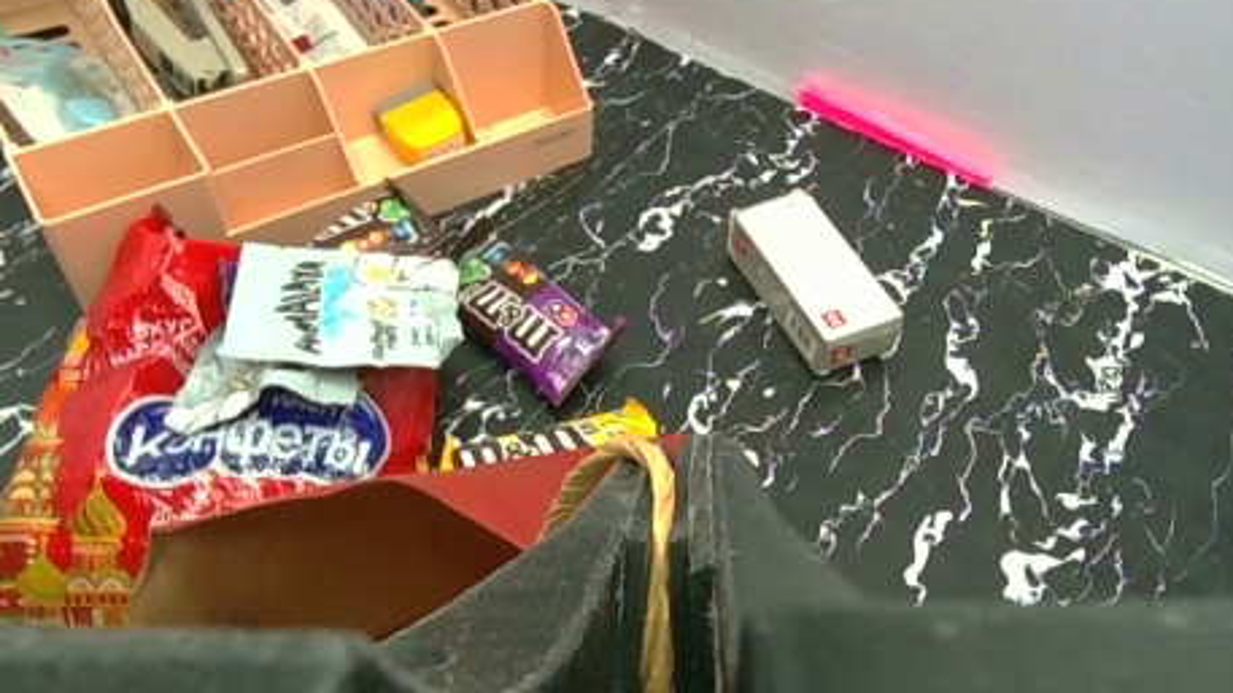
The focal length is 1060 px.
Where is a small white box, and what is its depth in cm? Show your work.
Location: (791, 252)
Edge pixels: (772, 310), (853, 252)
Apparent size = √((853 - 772)² + (310 - 252)²) = 100 px
Real size ≈ 6.1 cm
Depth = focal length × real size / apparent size = 1060 × 6.1 / 100 = 64.7 cm
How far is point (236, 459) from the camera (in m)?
0.47
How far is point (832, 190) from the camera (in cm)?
73.8
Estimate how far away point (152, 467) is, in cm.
45.6
